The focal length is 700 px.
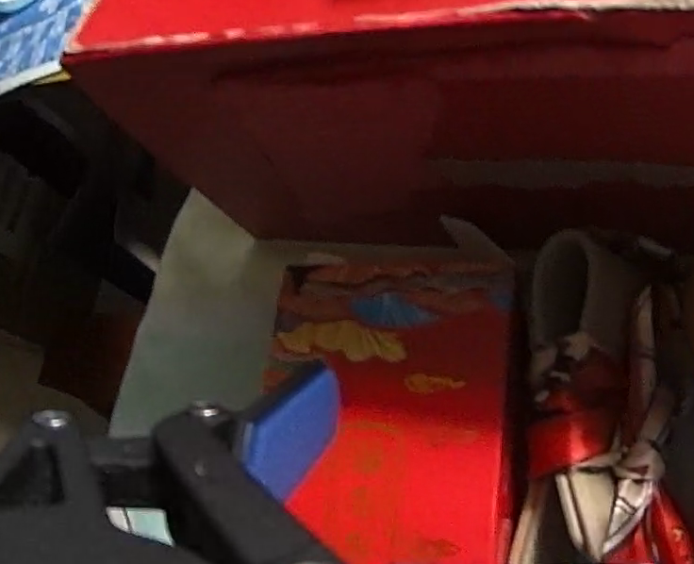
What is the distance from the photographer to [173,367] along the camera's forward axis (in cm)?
31.0

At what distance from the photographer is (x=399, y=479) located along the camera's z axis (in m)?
0.200

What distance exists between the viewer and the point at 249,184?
0.255 metres

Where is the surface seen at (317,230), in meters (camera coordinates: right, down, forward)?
(-0.012, -0.020, 0.281)

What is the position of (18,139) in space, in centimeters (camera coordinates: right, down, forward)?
(-52.4, -20.0, 99.5)

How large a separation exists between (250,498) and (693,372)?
0.168m

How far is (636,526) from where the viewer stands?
6.84 inches

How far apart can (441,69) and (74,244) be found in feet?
2.986

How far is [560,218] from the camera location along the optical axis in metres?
0.215

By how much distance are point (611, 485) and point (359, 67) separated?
0.436ft

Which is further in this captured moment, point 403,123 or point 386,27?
point 403,123

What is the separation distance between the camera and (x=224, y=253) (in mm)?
319

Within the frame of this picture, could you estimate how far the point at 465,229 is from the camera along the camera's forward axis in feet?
0.748

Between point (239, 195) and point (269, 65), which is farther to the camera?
point (239, 195)

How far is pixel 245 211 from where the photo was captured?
28.4cm

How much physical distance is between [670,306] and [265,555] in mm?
168

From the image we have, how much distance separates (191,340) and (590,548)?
198 millimetres

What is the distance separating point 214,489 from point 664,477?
0.153 m

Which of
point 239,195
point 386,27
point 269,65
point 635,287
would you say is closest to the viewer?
point 386,27

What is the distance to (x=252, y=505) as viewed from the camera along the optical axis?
0.081 meters

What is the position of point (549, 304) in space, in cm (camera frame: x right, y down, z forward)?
(6.0, 0.7, 20.3)

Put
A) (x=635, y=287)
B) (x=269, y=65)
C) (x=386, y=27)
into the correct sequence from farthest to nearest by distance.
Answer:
(x=635, y=287), (x=269, y=65), (x=386, y=27)
